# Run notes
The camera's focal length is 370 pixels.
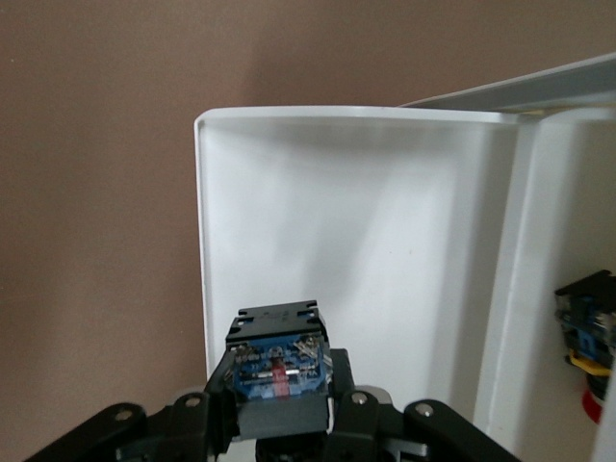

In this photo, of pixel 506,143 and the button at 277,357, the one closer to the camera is the button at 277,357.
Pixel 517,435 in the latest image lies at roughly 234 mm from the camera.
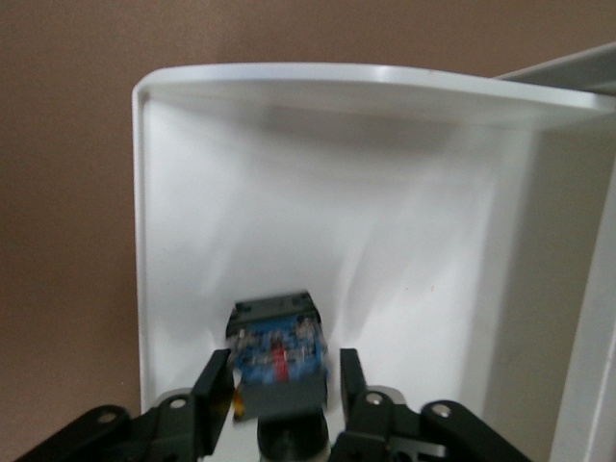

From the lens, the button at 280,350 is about 137 mm away.
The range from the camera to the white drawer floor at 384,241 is 180 mm.
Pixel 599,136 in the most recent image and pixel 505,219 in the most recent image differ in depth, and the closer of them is pixel 599,136 in the most recent image.
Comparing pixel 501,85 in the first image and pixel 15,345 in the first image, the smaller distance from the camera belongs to pixel 501,85 in the first image.
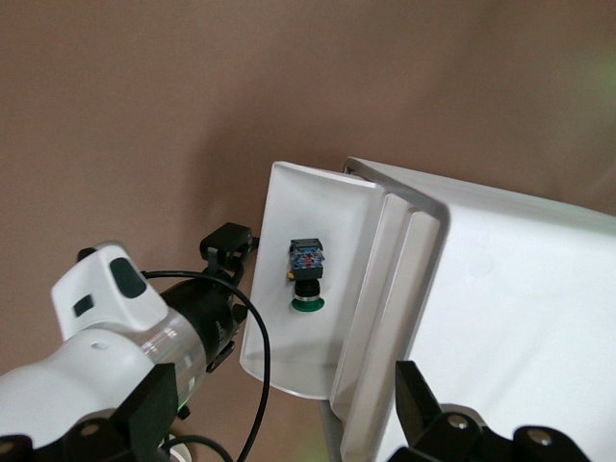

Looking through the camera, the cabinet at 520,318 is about 242 mm away.
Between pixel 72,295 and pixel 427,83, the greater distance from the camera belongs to pixel 427,83.
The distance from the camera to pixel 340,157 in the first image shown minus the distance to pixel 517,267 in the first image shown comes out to 33 mm.
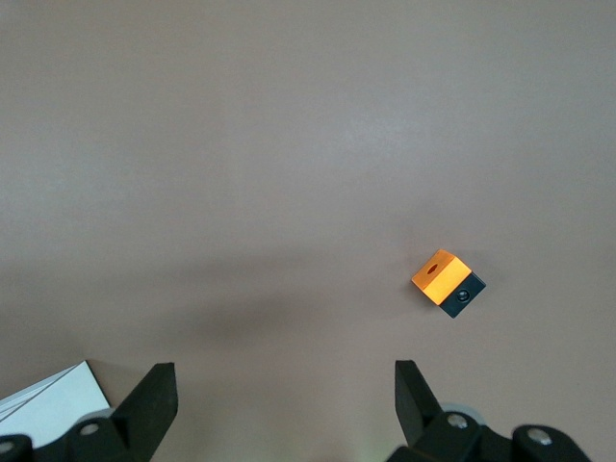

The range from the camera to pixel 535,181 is 602 mm.
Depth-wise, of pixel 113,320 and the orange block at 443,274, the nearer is the orange block at 443,274.
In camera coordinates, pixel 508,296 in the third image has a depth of 235 mm.
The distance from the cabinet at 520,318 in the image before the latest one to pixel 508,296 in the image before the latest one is 20 mm.
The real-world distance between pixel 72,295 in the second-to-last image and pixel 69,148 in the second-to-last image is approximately 277 mm.
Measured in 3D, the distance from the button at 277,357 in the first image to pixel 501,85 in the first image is 154 mm.
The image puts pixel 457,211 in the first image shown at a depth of 248 mm.
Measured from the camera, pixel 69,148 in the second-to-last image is 437 mm away.
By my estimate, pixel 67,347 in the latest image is 657 mm from the camera.
